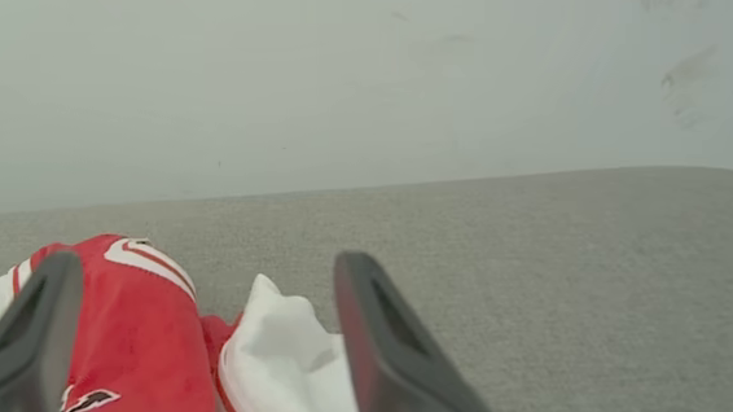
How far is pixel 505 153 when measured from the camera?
0.668m

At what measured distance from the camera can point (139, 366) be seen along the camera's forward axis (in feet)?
0.744

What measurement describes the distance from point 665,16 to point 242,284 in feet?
1.554

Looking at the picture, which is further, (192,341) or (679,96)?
(679,96)

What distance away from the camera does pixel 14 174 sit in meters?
0.612

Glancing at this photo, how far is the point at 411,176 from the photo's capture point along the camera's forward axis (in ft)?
2.192

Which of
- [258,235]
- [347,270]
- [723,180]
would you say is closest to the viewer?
[347,270]

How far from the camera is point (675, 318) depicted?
339 mm

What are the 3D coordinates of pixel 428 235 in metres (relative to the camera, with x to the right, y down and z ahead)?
(0.036, 0.018, 0.411)

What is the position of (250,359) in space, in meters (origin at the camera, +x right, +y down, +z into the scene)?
(-0.044, 0.060, 0.242)

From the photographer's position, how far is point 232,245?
0.394 meters

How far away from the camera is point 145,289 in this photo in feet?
0.844

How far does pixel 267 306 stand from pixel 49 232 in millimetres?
241

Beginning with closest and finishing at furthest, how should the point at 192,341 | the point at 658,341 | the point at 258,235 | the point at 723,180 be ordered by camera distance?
1. the point at 192,341
2. the point at 658,341
3. the point at 258,235
4. the point at 723,180

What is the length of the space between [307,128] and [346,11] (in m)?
0.115

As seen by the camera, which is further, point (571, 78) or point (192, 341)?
point (571, 78)

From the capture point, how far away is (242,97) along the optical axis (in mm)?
612

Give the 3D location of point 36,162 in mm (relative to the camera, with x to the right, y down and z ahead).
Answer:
(-341, -48, 610)

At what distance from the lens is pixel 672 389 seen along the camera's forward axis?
295mm

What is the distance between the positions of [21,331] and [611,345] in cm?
28.9

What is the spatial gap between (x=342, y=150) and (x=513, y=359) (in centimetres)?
37.4

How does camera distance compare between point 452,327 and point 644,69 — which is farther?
point 644,69

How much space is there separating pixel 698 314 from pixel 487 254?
0.102 metres
